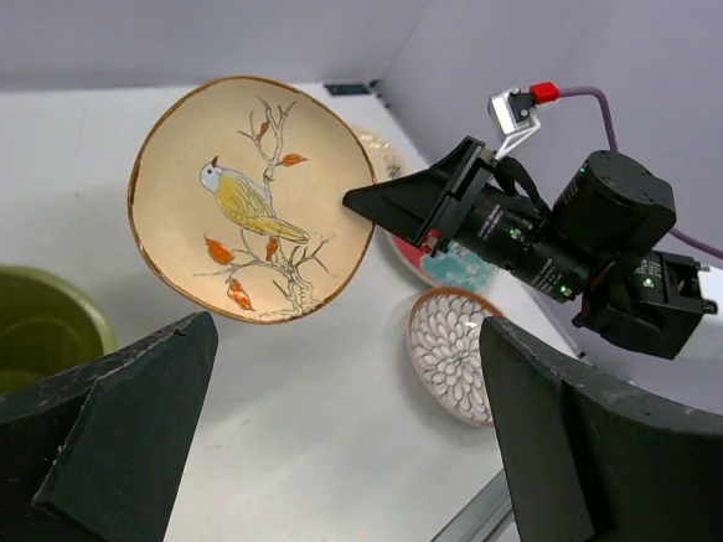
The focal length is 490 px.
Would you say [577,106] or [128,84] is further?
[577,106]

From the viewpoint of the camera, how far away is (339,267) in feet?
1.419

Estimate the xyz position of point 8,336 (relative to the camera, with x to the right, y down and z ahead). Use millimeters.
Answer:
(-266, 49, 363)

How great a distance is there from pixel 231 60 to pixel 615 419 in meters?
0.799

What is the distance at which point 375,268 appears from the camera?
27.78 inches

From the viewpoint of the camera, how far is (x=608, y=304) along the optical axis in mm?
364

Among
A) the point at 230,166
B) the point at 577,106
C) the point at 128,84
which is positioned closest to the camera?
the point at 230,166

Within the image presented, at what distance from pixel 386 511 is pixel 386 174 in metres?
0.529

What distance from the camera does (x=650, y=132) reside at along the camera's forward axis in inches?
27.66

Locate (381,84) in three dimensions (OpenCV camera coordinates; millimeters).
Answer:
(42, -392, 1023)

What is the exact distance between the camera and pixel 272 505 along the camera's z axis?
18.62 inches

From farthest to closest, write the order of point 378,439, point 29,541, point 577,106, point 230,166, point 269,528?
1. point 577,106
2. point 378,439
3. point 269,528
4. point 230,166
5. point 29,541

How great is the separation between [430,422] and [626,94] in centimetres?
55.2

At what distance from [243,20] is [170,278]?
49.7 cm

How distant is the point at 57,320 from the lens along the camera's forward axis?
1.141 ft

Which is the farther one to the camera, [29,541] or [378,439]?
[378,439]

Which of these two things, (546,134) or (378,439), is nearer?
(378,439)

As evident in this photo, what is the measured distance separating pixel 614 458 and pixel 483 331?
79 millimetres

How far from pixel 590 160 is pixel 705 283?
13.9 centimetres

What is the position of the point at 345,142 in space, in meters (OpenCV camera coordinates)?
(-0.014, -0.116, 0.438)

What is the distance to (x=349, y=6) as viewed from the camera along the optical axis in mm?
789

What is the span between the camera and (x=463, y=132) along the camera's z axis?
36.21 inches

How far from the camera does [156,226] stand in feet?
1.216
